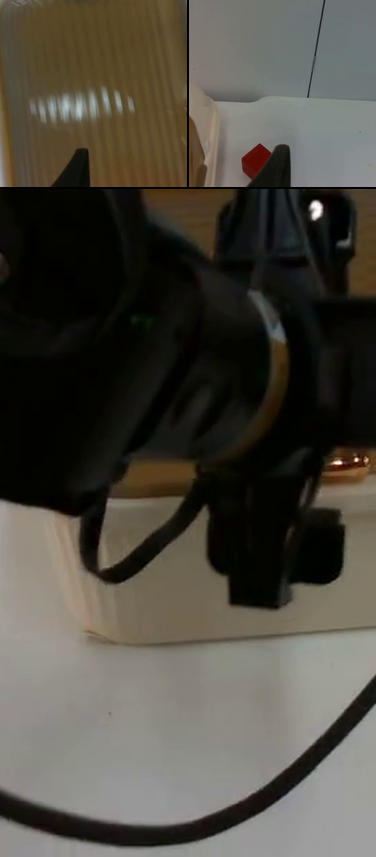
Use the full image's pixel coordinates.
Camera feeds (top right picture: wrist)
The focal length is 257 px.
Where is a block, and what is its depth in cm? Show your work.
Position in the image: (256, 159)
Edge pixels: (244, 172), (264, 147)
Apparent size = sqrt((264 - 244)**2 + (172 - 147)**2) = 32 px
Actual size ~ 6.5 cm
Distance = focal length * actual size / apparent size = 257 * 6.5 / 32 = 52.2 cm
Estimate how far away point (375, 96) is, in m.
0.724
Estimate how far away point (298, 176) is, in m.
0.539
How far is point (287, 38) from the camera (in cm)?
56.8
